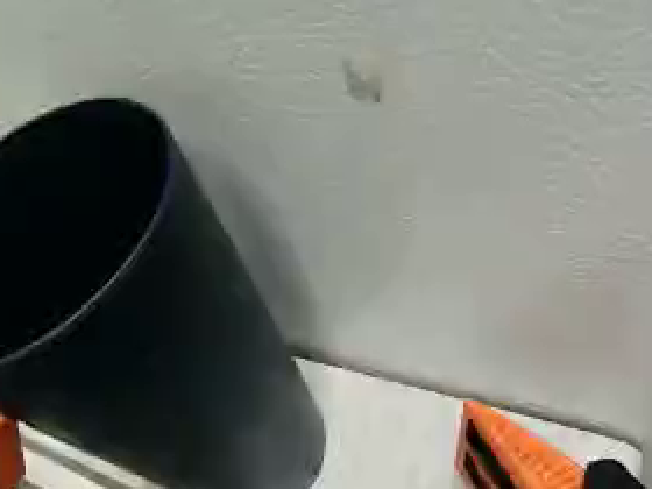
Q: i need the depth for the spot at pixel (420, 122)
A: Roughly 14.0 cm.
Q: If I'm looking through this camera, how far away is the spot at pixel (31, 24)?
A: Roughly 16.1 cm.
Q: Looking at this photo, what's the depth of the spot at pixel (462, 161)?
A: Roughly 14.5 cm.
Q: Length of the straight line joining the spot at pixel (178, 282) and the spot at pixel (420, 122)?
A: Roughly 6.9 cm.
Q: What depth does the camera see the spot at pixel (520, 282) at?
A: Roughly 17.5 cm.
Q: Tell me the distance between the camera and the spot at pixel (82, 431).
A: Roughly 13.5 cm.
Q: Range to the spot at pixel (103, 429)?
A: Roughly 13.6 cm.
